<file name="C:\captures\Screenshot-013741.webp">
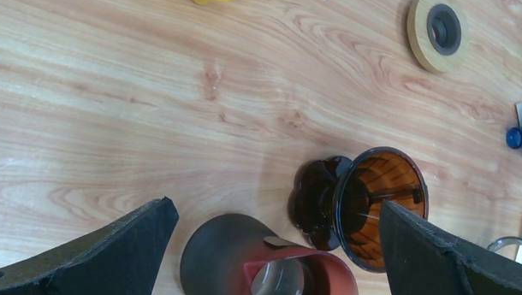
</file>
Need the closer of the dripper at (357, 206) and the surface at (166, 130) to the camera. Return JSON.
{"answer": "surface at (166, 130)"}

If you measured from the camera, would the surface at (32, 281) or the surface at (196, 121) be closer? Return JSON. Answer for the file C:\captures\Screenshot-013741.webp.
{"answer": "surface at (32, 281)"}

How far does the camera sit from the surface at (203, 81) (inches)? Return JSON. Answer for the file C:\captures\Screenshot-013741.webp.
{"answer_in": 12.8}

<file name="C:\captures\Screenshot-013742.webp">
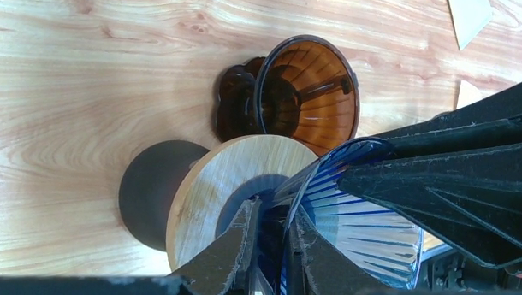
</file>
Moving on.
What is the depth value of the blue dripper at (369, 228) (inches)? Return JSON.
{"answer_in": 7.0}

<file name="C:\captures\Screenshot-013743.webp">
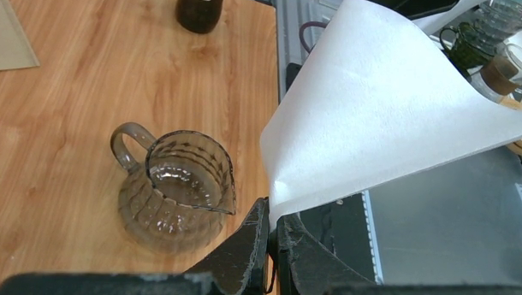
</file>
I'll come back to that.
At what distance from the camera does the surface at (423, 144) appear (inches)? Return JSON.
{"answer_in": 4.4}

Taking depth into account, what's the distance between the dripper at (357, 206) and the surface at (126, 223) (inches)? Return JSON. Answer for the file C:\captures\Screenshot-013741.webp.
{"answer_in": 11.3}

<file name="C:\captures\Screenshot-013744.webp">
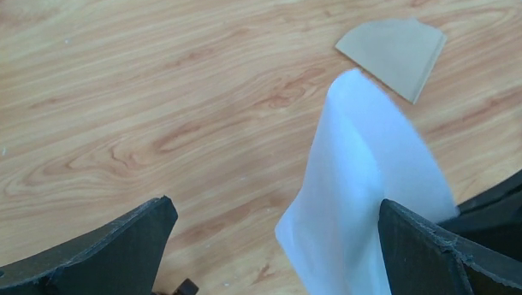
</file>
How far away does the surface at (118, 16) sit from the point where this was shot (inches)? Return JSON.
{"answer_in": 16.0}

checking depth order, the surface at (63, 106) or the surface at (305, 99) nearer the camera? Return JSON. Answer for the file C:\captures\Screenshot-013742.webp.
{"answer": "surface at (63, 106)"}

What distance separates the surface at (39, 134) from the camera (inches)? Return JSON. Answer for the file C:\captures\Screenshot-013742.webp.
{"answer_in": 10.1}

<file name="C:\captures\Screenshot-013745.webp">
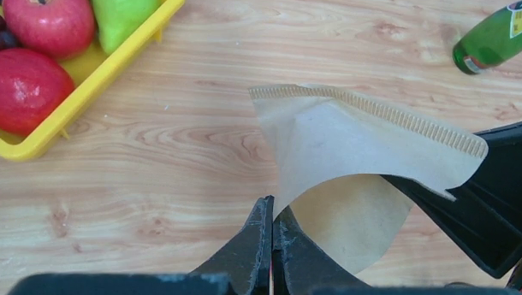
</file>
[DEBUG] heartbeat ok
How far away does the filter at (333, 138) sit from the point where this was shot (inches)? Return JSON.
{"answer_in": 5.9}

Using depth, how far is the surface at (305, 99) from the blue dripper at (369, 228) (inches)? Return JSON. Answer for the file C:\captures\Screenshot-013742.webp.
{"answer_in": 7.2}

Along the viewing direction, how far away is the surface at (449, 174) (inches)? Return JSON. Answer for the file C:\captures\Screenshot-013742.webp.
{"answer_in": 5.2}

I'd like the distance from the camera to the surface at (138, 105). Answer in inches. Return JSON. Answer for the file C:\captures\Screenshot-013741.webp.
{"answer_in": 11.8}

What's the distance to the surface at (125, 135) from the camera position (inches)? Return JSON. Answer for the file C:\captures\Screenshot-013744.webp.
{"answer_in": 14.6}

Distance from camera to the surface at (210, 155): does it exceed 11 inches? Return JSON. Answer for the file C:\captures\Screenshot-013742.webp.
{"answer": false}

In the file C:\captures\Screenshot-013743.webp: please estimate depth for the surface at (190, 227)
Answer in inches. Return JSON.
{"answer_in": 13.3}

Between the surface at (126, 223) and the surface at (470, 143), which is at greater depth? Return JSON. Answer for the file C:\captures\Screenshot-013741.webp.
{"answer": "surface at (470, 143)"}

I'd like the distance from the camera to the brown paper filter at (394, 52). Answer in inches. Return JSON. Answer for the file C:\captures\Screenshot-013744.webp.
{"answer_in": 17.8}

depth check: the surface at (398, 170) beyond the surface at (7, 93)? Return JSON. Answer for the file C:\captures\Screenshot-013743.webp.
{"answer": false}

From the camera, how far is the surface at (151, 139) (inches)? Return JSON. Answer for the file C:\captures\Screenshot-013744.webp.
{"answer_in": 14.7}

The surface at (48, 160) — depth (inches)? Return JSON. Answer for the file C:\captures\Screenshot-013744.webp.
{"answer_in": 13.8}

